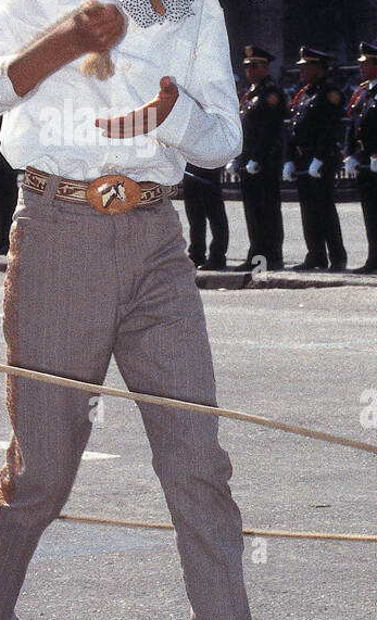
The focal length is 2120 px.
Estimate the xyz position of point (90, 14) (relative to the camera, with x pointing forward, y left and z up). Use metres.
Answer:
(4.38, 0.20, 0.61)

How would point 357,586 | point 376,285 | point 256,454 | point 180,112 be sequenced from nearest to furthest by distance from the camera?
point 180,112
point 357,586
point 256,454
point 376,285

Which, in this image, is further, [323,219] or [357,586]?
[323,219]

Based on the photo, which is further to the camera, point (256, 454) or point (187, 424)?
point (256, 454)

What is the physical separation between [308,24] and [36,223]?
55.4 m

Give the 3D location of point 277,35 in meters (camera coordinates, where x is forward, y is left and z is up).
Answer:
(57.43, -2.43, 7.47)

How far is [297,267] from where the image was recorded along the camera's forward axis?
1967cm

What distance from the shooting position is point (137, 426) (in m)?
9.45

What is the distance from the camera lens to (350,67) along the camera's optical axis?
37.5 meters

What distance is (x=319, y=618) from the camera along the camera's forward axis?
583cm

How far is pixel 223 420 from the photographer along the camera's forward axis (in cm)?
978

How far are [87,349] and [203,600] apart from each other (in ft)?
1.98

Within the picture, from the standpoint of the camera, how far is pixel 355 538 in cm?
499

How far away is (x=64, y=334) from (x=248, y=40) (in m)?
53.1

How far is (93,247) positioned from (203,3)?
653mm

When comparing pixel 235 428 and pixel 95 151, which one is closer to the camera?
pixel 95 151

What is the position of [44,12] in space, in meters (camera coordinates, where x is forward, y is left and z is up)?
(4.67, 0.32, 0.66)

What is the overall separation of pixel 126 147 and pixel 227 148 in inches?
8.9

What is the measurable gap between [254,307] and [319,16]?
44018 millimetres

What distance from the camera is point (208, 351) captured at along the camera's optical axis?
4818 millimetres

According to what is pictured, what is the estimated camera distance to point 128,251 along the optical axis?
4.68 metres

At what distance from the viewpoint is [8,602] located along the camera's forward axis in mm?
4885

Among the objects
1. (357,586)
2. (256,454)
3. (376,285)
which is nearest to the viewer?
(357,586)
